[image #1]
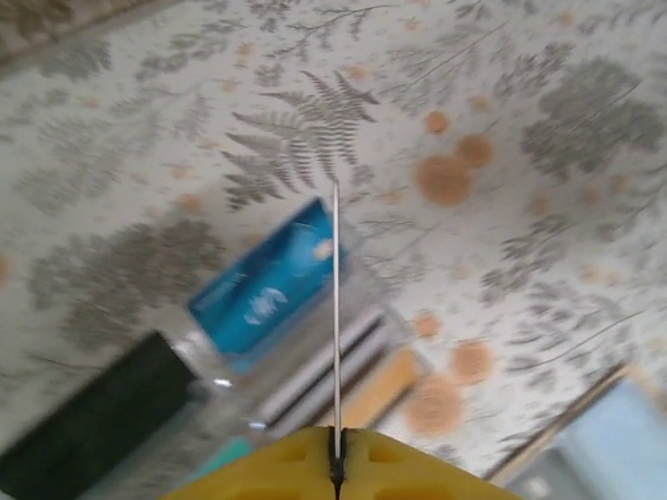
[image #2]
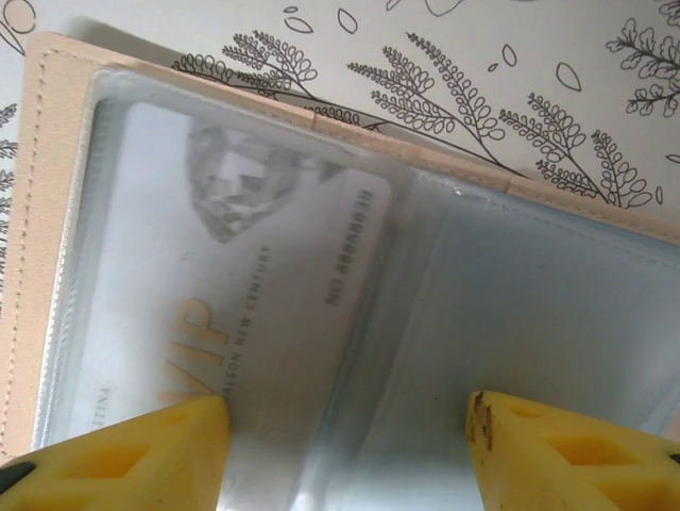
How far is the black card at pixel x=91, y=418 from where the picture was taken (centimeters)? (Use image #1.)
21.1 centimeters.

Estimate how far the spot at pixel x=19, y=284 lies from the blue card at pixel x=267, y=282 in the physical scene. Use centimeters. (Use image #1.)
19.5 centimeters.

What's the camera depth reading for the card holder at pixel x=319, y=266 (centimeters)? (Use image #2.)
8.6 centimeters.

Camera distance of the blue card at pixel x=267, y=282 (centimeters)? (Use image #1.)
25.4 centimeters.

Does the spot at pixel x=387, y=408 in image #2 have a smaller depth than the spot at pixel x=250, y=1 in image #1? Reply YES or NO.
YES.

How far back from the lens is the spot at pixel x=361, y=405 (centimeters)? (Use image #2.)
9.2 centimeters.

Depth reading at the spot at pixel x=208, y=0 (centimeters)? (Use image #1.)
46.0 centimeters.

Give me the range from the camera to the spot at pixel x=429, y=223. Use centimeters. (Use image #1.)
38.8 centimeters.

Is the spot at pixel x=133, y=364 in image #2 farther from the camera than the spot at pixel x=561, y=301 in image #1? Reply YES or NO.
NO.

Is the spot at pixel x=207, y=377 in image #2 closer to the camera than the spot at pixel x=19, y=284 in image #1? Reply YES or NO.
YES.

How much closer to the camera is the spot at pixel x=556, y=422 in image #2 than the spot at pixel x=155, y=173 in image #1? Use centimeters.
30.8 centimeters.

